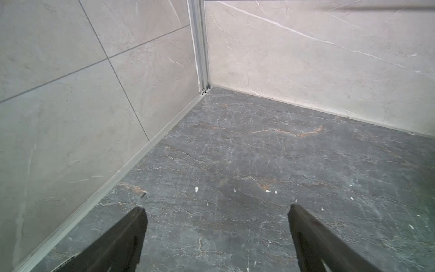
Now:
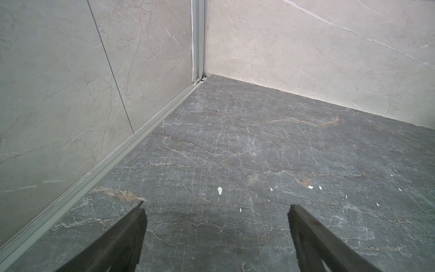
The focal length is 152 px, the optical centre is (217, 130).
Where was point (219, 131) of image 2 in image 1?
[207, 142]
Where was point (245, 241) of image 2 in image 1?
[205, 225]
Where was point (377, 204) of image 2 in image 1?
[322, 209]
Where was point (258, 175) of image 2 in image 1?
[227, 179]
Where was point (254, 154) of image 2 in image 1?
[230, 161]
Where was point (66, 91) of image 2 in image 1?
[100, 121]
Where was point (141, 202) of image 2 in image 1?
[144, 193]
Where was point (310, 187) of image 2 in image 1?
[267, 191]
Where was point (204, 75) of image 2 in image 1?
[208, 86]
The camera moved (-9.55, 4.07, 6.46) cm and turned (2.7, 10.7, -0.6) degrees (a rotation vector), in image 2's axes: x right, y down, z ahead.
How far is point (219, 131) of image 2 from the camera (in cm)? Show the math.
Match in image 1: (207, 142)
Lens distortion: small
With the camera's turn undone = (207, 142) rotated by (-2.7, -10.7, 0.6) degrees = (177, 149)
Shift in x = 177 - 219 = -42 px
Pixels from centre = 177 - 217 = -40 px
Depth = (focal length · move right - pixels from centre · move ahead) / shift = (152 · (-9.55) - (-40) · 6.46) / (-42) = (-1451.6 - (-258.4)) / (-42) = -1193.2 / (-42) = 28.4 cm
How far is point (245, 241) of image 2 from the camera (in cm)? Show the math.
Match in image 1: (205, 225)
Lens distortion: small, but non-square pixels can throw off triangulation
Estimated depth ≈ 16.4 cm
